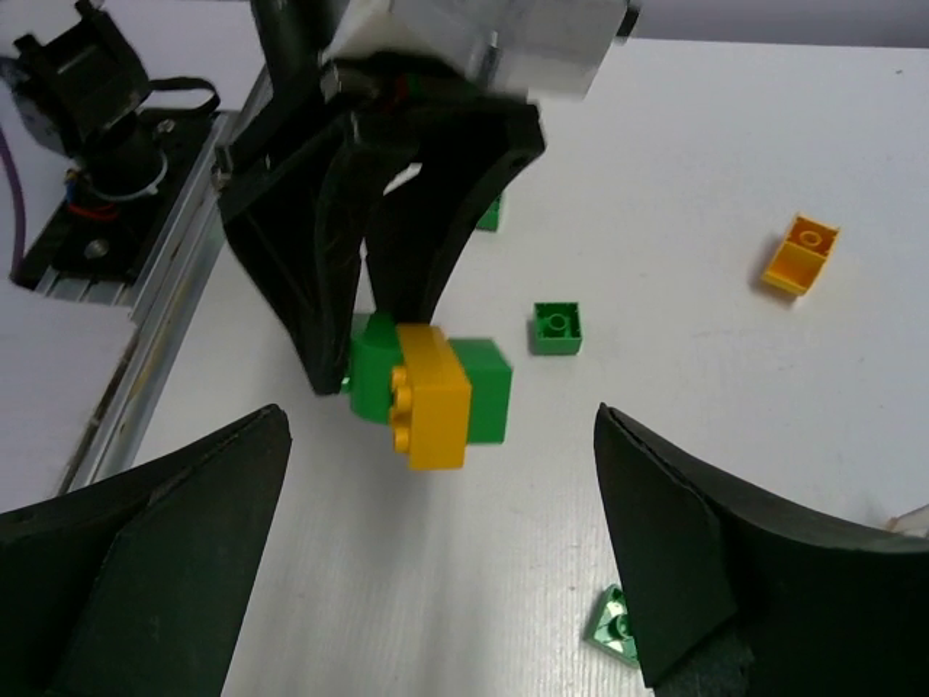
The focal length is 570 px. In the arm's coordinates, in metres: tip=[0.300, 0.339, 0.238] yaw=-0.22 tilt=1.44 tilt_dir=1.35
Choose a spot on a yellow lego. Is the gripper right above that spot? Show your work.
Yellow lego: at (430, 385)
Spot straight below the gripper: (449, 580)
Gap right in the picture ≈ -0.005 m
Gap up in the picture ≈ 0.026 m
Picture right, in the arm's axes = (cos(yaw), sin(yaw)) = (cos(-0.22), sin(-0.22)) = (0.976, -0.218)
Picture up, in the arm's axes = (-sin(yaw), cos(yaw)) = (0.218, 0.976)
Move = gap right × picture right + gap up × picture up = -0.005 × (0.976, -0.218) + 0.026 × (0.218, 0.976) = (0.001, 0.026) m
New position = tip + move = (0.300, 0.339) + (0.001, 0.026) = (0.301, 0.365) m
Distance to move = √(0.001² + 0.026²) = 0.026 m
Lined up (within 0.02 m)? 0.026 ≥ 0.02, so no
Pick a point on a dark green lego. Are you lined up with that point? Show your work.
Dark green lego: at (607, 632)
Spot straight below the gripper: (449, 580)
Gap right in the picture ≈ 0.087 m
Gap up in the picture ≈ -0.029 m
Picture right, in the arm's axes = (cos(yaw), sin(yaw)) = (cos(-0.22), sin(-0.22)) = (0.976, -0.218)
Picture up, in the arm's axes = (-sin(yaw), cos(yaw)) = (0.218, 0.976)
Move = gap right × picture right + gap up × picture up = 0.087 × (0.976, -0.218) + (-0.029) × (0.218, 0.976) = (0.079, -0.047) m
New position = tip + move = (0.300, 0.339) + (0.079, -0.047) = (0.379, 0.292) m
Distance to move = √(0.079² + (-0.047)²) = 0.092 m
Lined up (within 0.02 m)? 0.092 ≥ 0.02, so no
